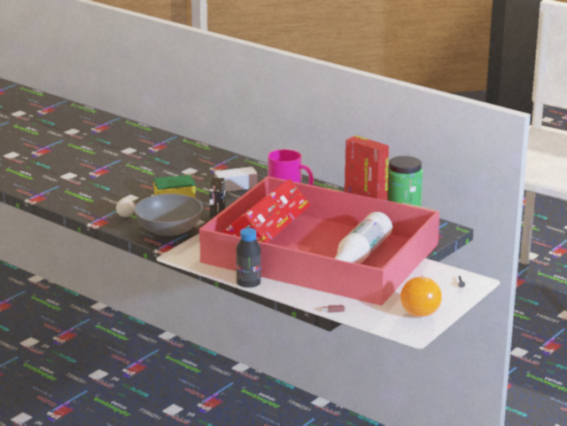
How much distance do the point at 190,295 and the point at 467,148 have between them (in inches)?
42.80

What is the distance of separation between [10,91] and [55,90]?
0.844 feet

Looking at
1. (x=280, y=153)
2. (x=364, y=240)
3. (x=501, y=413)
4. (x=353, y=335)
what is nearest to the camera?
(x=364, y=240)

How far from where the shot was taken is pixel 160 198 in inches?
118.94

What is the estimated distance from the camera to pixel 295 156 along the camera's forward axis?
313.7cm

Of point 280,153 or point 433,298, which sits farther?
point 280,153

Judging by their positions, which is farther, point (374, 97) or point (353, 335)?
point (353, 335)

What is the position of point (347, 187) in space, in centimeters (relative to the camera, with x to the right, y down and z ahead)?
(13.8, -5.4, 300.2)

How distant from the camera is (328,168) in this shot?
3431 mm

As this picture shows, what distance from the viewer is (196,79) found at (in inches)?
142.48

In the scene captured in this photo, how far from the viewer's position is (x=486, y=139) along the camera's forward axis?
3105 mm

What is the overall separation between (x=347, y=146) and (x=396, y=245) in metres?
0.236

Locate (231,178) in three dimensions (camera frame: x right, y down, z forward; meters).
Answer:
(-0.117, -0.077, 3.152)

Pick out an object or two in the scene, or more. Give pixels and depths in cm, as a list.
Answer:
- block [238,178]: 315.7 cm
- sponge [174,185]: 310.3 cm

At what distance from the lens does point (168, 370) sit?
383.6 cm

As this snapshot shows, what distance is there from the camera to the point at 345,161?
298.1 cm

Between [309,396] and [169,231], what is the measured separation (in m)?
0.976

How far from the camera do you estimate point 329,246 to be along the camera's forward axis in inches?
114.34
